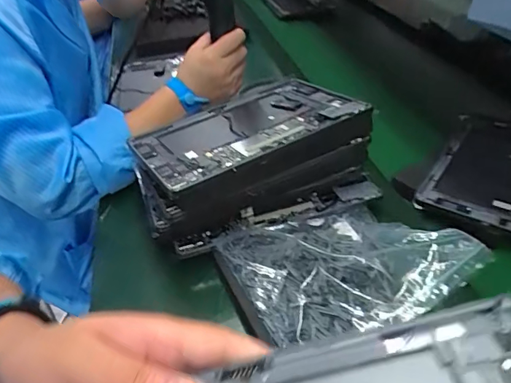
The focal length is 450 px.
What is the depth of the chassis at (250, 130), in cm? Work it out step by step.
Edges: (160, 186), (365, 103)
Actual size ≈ 26.0 cm
Apparent size = √((365 - 160)² + (186 - 103)²) = 221 px
Distance = focal length · actual size / apparent size = 450 · 26.0 / 221 = 52.9 cm
